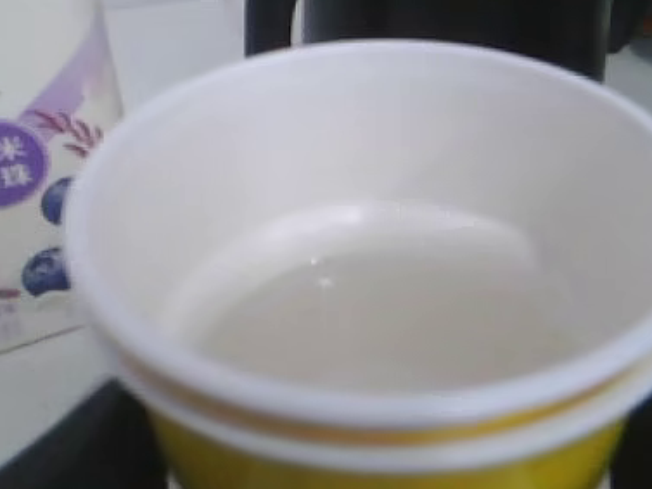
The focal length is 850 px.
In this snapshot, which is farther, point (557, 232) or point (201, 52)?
point (201, 52)

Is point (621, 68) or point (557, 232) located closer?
point (557, 232)

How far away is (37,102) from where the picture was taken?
0.164m

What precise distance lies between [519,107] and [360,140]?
0.075 ft

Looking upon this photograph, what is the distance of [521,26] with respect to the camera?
20.2cm

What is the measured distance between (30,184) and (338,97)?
0.080 metres

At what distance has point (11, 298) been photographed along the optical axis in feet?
0.605

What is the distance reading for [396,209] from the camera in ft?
0.410

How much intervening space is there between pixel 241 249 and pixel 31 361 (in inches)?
3.61

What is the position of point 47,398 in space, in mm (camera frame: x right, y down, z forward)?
(-58, 32, 183)

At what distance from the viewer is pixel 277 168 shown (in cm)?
12.0

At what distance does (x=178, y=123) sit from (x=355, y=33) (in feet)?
0.348

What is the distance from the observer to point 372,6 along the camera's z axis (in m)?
0.201

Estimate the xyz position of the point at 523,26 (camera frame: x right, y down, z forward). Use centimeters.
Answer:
(4.8, -5.3, 20.2)

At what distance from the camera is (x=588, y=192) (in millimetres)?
109

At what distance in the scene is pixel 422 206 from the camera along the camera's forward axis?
0.408 feet

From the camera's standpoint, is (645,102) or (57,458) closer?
(57,458)

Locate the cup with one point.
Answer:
(384,336)
